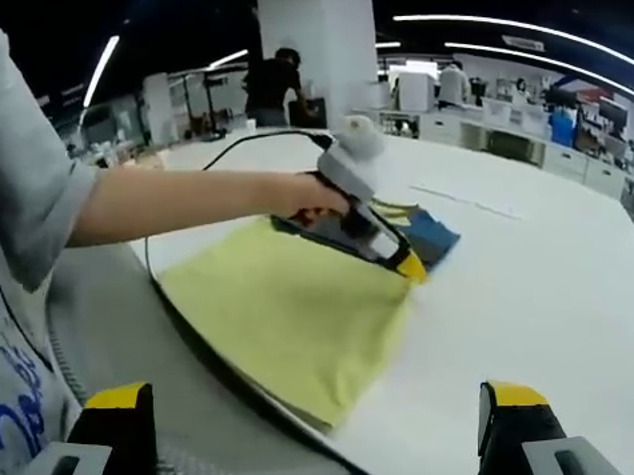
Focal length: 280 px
Input: Range to pixel (370, 46) in cm? Tell me briefly.
Output: That's 298.0 cm.
Input: What is the distance between the camera and pixel (140, 360) in cm? Tell me briefly.
Output: Around 27.8 cm.
Input: Depth of pixel (240, 319) from the viewer in cm? Tell me briefly.
Output: 33.0 cm from the camera.
Input: Which has the lower depth value, pixel (321, 350) or pixel (295, 231)? Tell me briefly.
Output: That's pixel (321, 350).
